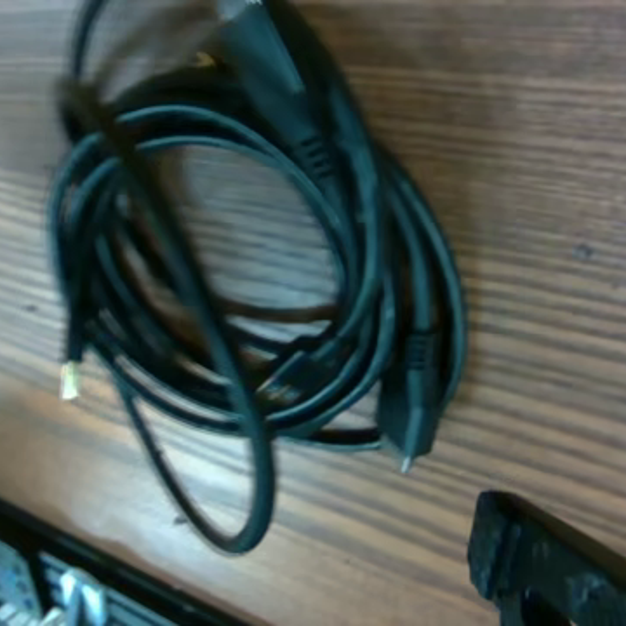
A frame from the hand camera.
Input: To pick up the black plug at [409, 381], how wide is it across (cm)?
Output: My estimate is 1.7 cm.
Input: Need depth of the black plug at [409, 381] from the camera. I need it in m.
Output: I'd estimate 0.162 m.
